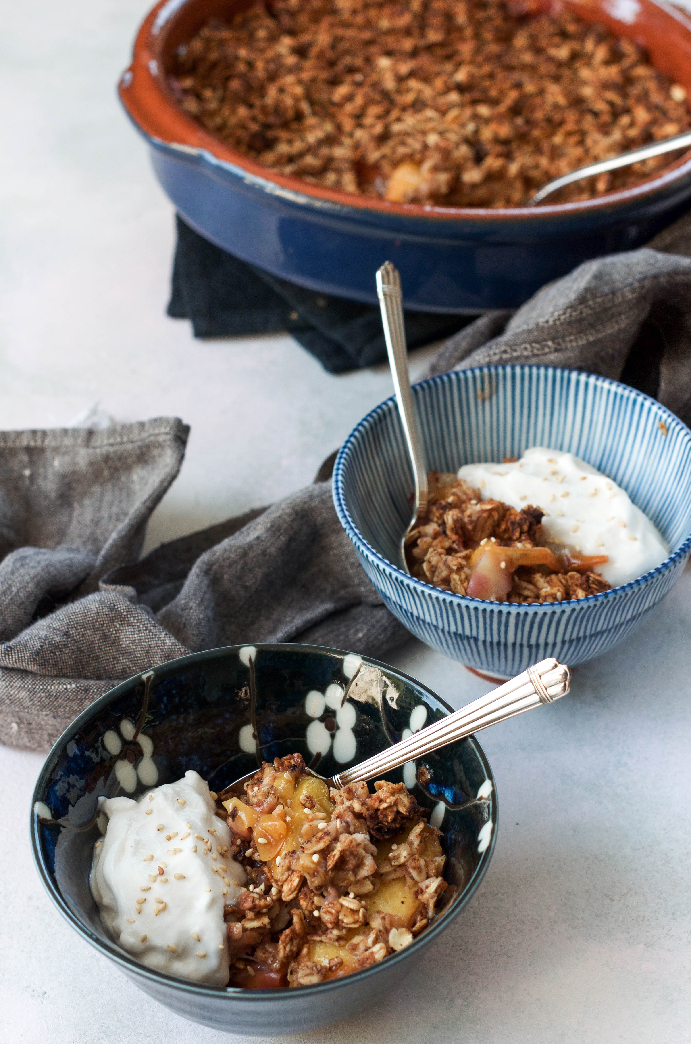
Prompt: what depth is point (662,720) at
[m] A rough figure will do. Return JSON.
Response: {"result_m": 0.58}

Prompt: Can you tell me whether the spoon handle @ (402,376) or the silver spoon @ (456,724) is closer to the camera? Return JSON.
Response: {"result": "silver spoon"}

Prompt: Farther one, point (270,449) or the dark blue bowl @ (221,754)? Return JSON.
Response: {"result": "point (270,449)"}

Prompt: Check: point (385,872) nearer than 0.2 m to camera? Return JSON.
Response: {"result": false}

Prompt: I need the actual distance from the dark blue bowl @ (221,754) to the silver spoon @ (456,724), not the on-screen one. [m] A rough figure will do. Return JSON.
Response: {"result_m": 0.10}

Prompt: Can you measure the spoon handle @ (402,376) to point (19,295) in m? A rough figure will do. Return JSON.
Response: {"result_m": 0.33}

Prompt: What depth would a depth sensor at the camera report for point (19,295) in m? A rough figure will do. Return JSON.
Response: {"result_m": 0.85}

